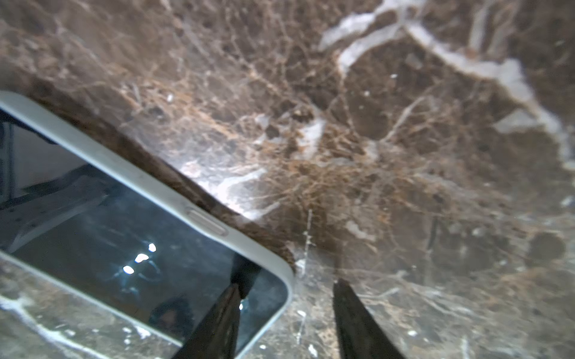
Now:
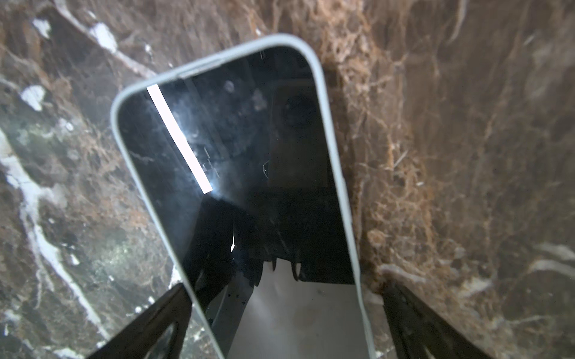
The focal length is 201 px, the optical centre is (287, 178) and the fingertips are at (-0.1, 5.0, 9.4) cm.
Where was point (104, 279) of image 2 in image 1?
[93, 333]
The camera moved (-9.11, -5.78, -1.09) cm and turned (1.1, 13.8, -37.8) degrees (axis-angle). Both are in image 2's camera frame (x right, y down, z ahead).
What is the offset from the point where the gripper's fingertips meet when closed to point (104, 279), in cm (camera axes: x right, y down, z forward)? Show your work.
In image 1: (93, 333)
Lens distortion: small
With the camera's turn undone = (93, 333) rotated by (-1.1, -13.8, 37.8) degrees = (-129, 167)
Disparity in x = -129 − 104 = -233 px
Pixels from centre = -129 − 287 = -416 px
Depth = (focal length × move right − pixels from centre × move ahead) ÷ disparity = (201 × (-9.11) − (-416) × (-1.09)) ÷ (-233) = (-1831.11 − 453.44) ÷ (-233) = -2284.55 ÷ (-233) = 9.8 cm
Right of the camera ≈ -8.9 cm
Down from the camera ≈ 4.7 cm
From the fingertips = (right, down, depth) − fingertips = (-8.9, 4.7, 9.8) − (-0.1, 5.0, 9.4) = (-8.8, -0.3, 0.4) cm
Is that point where the fingertips would close? no
